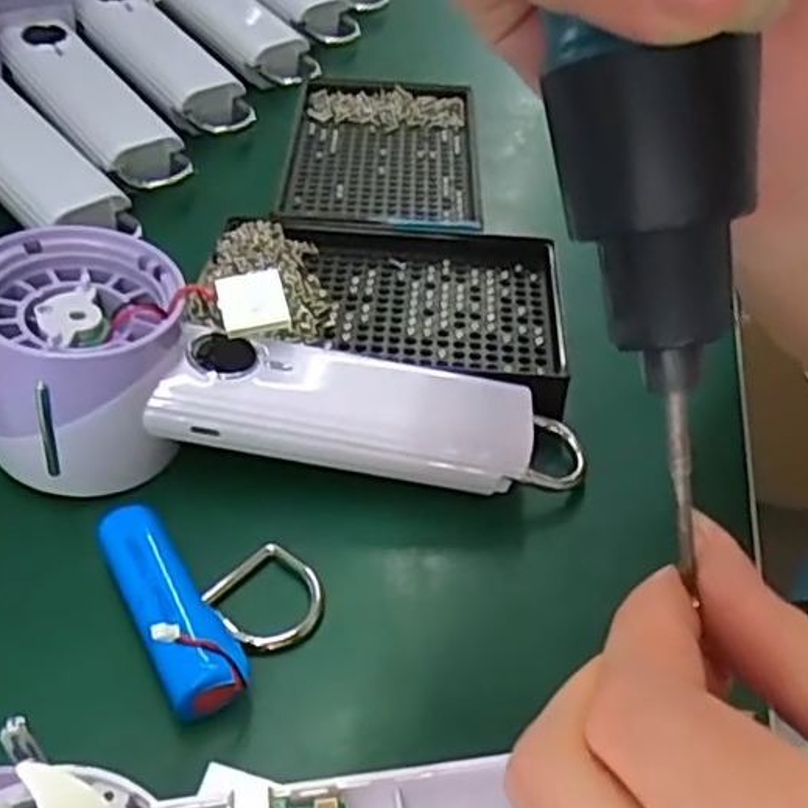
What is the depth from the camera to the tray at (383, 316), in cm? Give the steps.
Edges: (207, 260), (569, 375)
Actual size across the line of sight ≈ 14.5 cm
Size in pixels = √((569 - 207)² + (375 - 260)²) = 380 px
Focal length ≈ 880 px
Depth = focal length · actual size / size in pixels = 880 · 14.5 / 380 = 33.6 cm
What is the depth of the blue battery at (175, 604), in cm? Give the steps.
Edges: (126, 505), (222, 709)
Actual size across the line of sight ≈ 6.2 cm
Size in pixels = √((222 - 126)² + (709 - 505)²) = 225 px
Depth = focal length · actual size / size in pixels = 880 · 6.2 / 225 = 24.2 cm
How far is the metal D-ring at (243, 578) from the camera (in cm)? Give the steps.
Edges: (231, 635), (313, 569)
Actual size across the line of sight ≈ 3.1 cm
Size in pixels = √((313 - 231)² + (635 - 569)²) = 105 px
Depth = focal length · actual size / size in pixels = 880 · 3.1 / 105 = 26.0 cm
